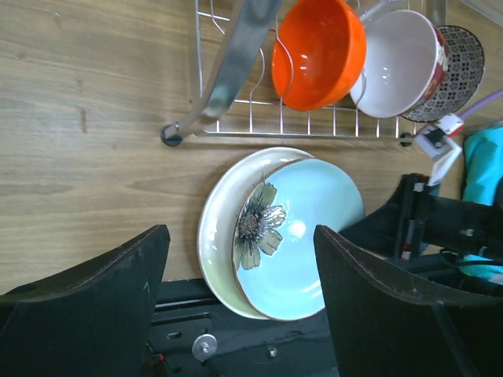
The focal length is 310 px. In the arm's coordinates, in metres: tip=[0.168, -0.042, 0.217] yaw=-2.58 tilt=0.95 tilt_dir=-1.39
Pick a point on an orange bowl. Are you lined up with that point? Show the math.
Orange bowl: at (322, 31)
Spot straight below the gripper: (158, 206)
Offset right in the image ≈ 0.149 m
Offset up in the image ≈ 0.182 m
Image right, in the arm's axes = (cos(yaw), sin(yaw)) = (cos(-2.58), sin(-2.58)) = (-0.846, -0.533)
Image up, in the arm's axes = (-sin(yaw), cos(yaw)) = (0.533, -0.846)
Move = offset right · image right + offset up · image up = 0.149 · (-0.846, -0.533) + 0.182 · (0.533, -0.846) = (-0.029, -0.233) m
New position = tip + move = (0.168, -0.042) + (-0.029, -0.233) = (0.139, -0.275) m
Distance to move = √((-0.029)² + (-0.233)²) = 0.235 m
Lined up (within 0.02 m)? 0.235 ≥ 0.02, so no
